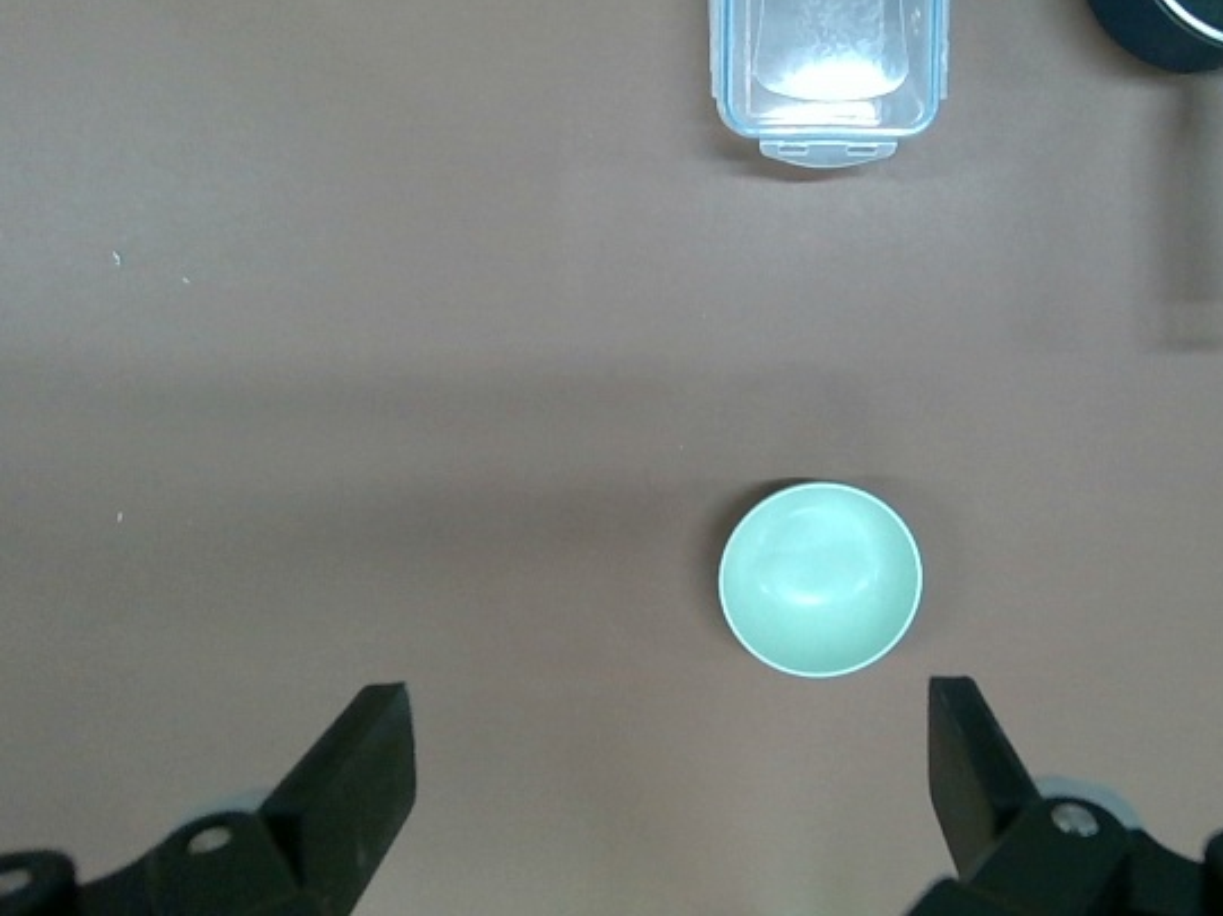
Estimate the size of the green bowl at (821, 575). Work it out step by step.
Actual size: about 13.6 cm
Edges: (720, 580), (921, 580)
Apparent size = 921 - 720 = 201 px
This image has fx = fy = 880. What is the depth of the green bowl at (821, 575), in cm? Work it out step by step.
Distance from the camera = focal length * actual size / apparent size = 880 * 13.6 / 201 = 59.5 cm
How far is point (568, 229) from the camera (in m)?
0.595
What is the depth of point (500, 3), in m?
0.576
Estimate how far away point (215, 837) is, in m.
0.103
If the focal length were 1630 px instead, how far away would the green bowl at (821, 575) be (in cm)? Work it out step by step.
Distance from the camera = focal length * actual size / apparent size = 1630 * 13.6 / 201 = 110.3 cm
